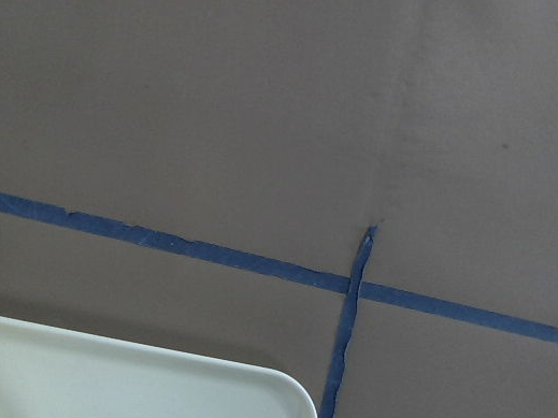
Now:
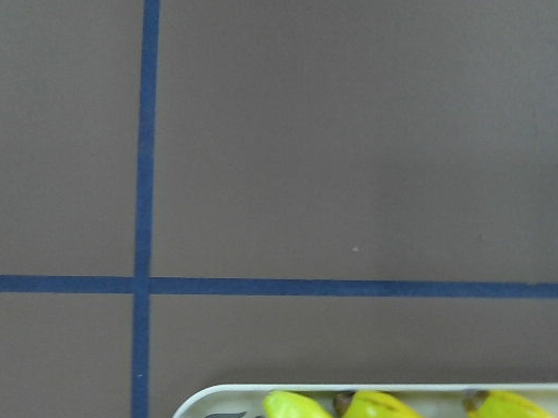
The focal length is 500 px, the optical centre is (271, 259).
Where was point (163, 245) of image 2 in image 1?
out of view
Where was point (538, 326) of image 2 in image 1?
[56, 257]
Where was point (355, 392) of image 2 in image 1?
out of view
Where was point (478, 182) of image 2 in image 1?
[34, 79]
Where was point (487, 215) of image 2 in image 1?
[33, 119]
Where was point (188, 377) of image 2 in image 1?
out of view
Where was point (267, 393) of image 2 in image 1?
out of view
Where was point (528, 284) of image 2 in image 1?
[59, 208]
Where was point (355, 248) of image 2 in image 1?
out of view
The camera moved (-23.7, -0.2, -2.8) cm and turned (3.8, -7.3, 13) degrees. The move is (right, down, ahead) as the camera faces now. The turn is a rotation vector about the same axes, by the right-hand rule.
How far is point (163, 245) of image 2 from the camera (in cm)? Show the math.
Same point in image 1: out of view, so can't triangulate
Estimated depth ≈ 29.9 cm
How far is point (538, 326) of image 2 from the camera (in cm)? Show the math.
Same point in image 1: (56, 257)
Lens distortion: small
Corrected for the turn = (56, 257) rotated by (-3.8, 7.3, -13) degrees = (135, 329)
Parallax in x = 135 - 538 = -403 px
Pixels from centre = 135 - 271 = -136 px
Depth = (focal length * move right - pixels from centre * move ahead) / parallax = (500 * (-23.7) - (-136) * (-2.8)) / (-403) = (-11850 - 380.8) / (-403) = -12230.8 / (-403) = 30.3 cm
